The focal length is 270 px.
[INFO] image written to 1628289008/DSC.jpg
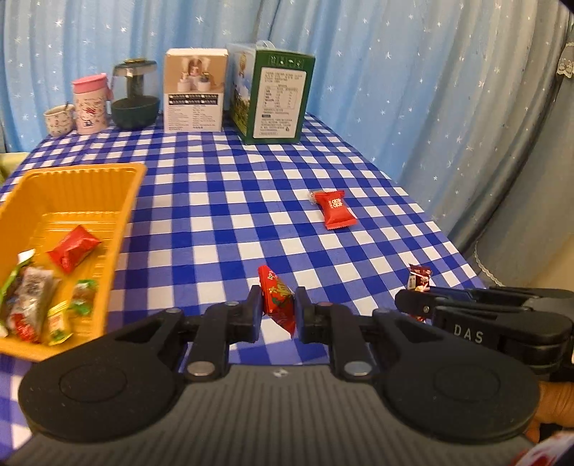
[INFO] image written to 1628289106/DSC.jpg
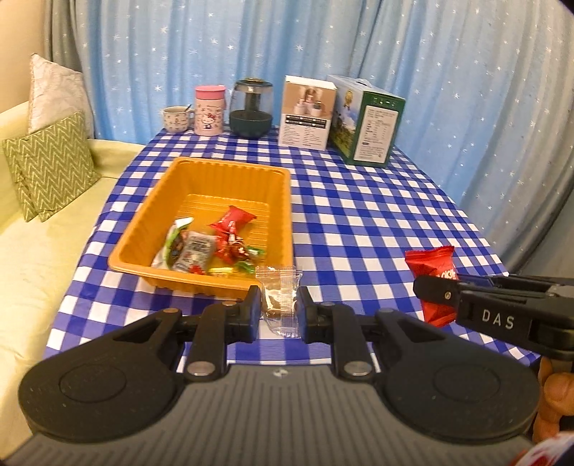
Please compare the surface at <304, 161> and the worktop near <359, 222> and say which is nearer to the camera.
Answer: worktop near <359, 222>
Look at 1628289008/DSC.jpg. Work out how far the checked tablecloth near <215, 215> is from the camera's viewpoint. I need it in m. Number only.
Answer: 0.370
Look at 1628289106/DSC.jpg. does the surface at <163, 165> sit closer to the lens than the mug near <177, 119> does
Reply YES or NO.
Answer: YES.
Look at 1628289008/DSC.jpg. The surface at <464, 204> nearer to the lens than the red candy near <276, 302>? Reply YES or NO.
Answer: NO.
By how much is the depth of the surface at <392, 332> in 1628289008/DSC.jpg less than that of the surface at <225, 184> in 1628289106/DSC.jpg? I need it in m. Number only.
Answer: 0.409
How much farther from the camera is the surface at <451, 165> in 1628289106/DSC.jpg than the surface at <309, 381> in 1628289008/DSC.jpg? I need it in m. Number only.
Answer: 0.901
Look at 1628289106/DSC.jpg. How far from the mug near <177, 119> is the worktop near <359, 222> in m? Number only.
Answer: 0.576
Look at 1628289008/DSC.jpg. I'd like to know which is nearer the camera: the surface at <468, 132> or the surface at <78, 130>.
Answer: surface at <78, 130>
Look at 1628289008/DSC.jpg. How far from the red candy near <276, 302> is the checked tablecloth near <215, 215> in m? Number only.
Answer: 0.256
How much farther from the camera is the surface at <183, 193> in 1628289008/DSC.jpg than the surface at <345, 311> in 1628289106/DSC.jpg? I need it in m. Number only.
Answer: 0.295
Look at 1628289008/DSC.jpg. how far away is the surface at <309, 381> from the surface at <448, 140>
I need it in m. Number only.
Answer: 1.125
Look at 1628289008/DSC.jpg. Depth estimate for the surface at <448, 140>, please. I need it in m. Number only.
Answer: 0.875
